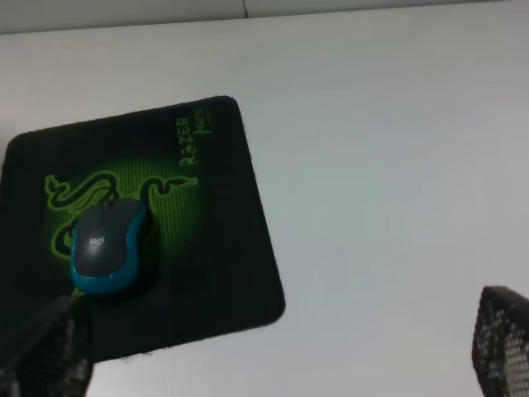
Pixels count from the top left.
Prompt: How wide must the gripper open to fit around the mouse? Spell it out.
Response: Five centimetres.

